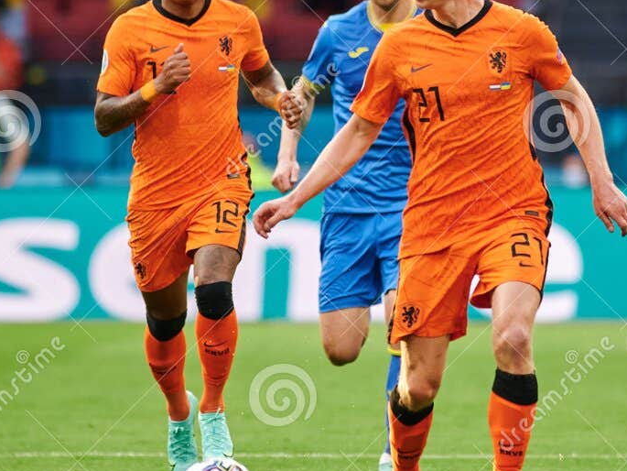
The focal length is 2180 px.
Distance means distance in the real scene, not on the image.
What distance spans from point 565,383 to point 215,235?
18.7ft

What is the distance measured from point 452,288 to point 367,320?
96.0 inches

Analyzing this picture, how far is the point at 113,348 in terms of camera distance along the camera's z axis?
731 inches

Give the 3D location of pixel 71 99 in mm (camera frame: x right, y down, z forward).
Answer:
(-2550, -1435, 23233)

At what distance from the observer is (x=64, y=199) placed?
2029 cm

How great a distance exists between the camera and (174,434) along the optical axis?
11.4 meters

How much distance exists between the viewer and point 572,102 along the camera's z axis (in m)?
9.05

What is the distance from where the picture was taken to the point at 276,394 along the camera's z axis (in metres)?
15.7

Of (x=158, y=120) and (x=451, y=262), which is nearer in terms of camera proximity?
(x=451, y=262)

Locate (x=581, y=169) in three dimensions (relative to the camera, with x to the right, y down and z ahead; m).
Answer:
(2.69, -0.66, 21.77)

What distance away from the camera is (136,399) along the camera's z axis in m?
15.2

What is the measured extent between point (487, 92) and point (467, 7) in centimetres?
36

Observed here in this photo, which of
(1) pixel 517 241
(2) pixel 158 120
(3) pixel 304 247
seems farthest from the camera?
(3) pixel 304 247

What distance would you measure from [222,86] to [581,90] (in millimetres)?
2418

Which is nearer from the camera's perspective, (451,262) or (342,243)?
(451,262)

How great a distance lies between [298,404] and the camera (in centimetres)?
1502

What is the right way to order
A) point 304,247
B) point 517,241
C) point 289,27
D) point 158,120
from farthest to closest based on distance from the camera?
point 289,27
point 304,247
point 158,120
point 517,241

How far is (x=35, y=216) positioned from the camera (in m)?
20.3

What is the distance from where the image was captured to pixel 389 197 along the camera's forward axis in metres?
11.1

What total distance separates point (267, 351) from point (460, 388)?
2412mm

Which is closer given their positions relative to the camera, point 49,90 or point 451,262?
point 451,262

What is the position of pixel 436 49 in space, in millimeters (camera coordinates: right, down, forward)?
(495, -752, 8808)

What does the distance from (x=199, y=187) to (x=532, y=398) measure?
2.72m
